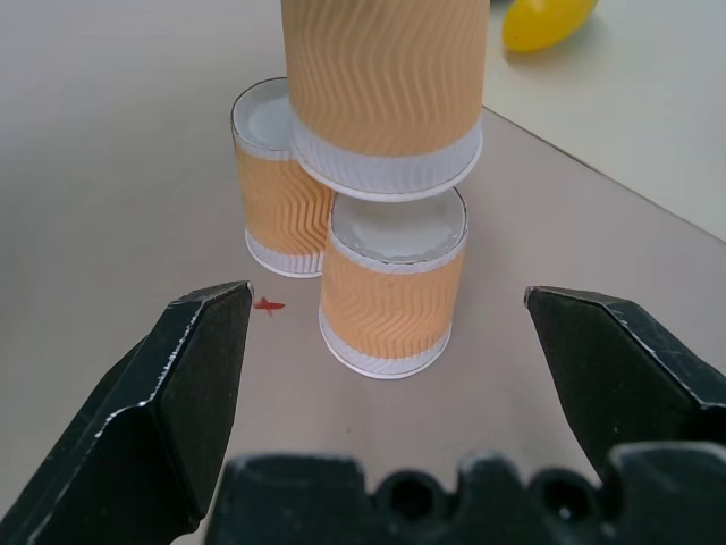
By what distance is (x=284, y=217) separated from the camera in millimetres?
221

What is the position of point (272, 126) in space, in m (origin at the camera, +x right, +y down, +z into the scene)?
(-0.040, -0.068, 0.208)

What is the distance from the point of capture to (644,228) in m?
0.30

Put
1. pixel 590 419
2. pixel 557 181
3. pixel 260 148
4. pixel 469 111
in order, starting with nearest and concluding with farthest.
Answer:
pixel 590 419
pixel 469 111
pixel 260 148
pixel 557 181

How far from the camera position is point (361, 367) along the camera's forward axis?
0.22 meters

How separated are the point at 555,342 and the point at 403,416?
0.14 m

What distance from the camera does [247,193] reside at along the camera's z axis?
0.23 metres

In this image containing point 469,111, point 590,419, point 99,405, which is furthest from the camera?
point 469,111

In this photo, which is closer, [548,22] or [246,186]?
[246,186]

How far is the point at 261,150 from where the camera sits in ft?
0.66

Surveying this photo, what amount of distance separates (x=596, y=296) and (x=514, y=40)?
34.6 cm

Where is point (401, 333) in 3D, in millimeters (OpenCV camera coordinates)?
(19, 26, 192)

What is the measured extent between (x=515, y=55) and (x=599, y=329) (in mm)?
402

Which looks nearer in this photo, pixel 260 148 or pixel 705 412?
pixel 705 412

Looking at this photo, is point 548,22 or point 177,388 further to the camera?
point 548,22

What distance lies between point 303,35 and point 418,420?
0.17 meters

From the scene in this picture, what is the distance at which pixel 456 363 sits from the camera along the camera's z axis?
235 millimetres

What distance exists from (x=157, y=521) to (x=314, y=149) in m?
0.12

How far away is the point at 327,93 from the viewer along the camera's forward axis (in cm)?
13.1

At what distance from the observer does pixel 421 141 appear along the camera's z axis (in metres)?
0.14

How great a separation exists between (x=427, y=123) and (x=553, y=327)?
0.07m

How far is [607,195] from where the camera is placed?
31.3 cm

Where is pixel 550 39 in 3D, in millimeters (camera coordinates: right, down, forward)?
(156, -187, 356)
